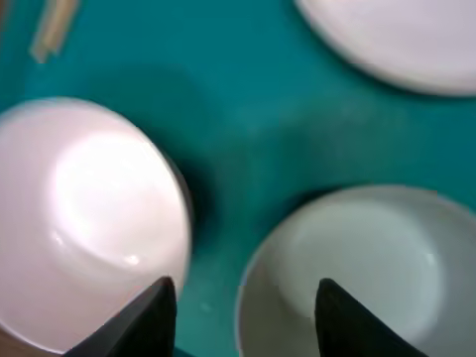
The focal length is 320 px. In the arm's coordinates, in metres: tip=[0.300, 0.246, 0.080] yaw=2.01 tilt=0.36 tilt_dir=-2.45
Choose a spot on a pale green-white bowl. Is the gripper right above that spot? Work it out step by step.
Pale green-white bowl: at (396, 268)
Where the gripper would land: (259, 224)
Error right in the image ≈ 0.074 m
Error up in the image ≈ -0.019 m
Image right, in the arm's axes = (cos(yaw), sin(yaw)) = (cos(2.01), sin(2.01)) = (-0.425, 0.905)
Image up, in the arm's axes = (-sin(yaw), cos(yaw)) = (-0.905, -0.425)
Move = error right × image right + error up × image up = 0.074 × (-0.425, 0.905) + (-0.019) × (-0.905, -0.425) = (-0.014, 0.075) m
New position = tip + move = (0.300, 0.246) + (-0.014, 0.075) = (0.286, 0.321) m
Length of the move = √((-0.014)² + 0.075²) = 0.076 m
Lined up (within 0.02 m)? 0.076 ≥ 0.02, so no
